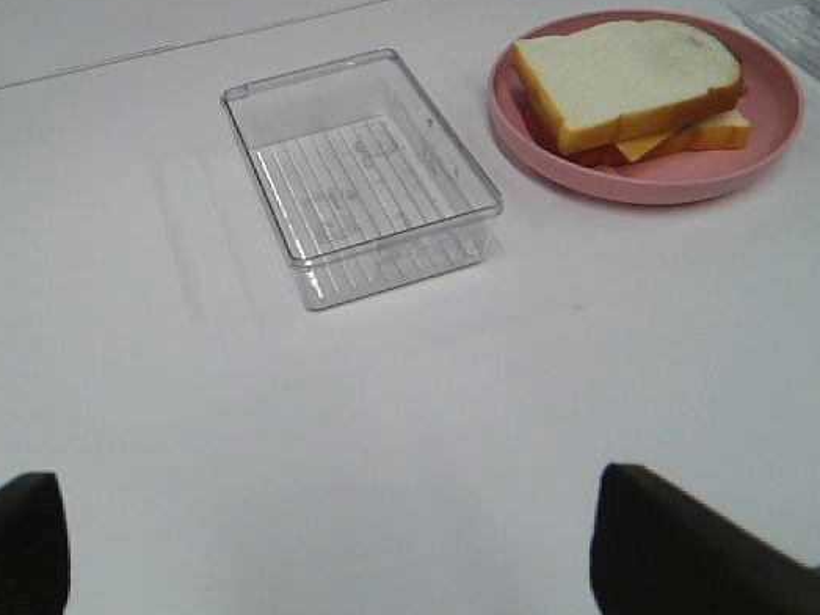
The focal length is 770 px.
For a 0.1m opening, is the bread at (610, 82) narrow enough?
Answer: No
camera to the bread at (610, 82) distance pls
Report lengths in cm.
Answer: 52.8cm
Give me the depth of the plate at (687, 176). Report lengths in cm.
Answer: 52.1cm
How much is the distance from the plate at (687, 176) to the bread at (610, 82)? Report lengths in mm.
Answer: 82mm
